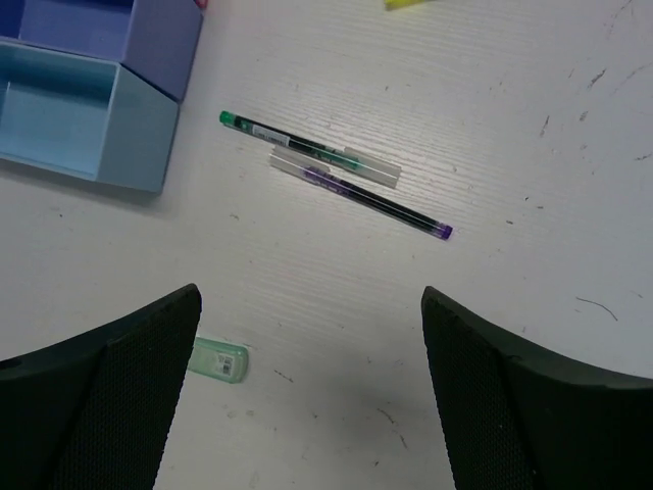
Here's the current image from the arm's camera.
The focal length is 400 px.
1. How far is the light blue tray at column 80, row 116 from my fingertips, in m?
I estimate 0.289 m.
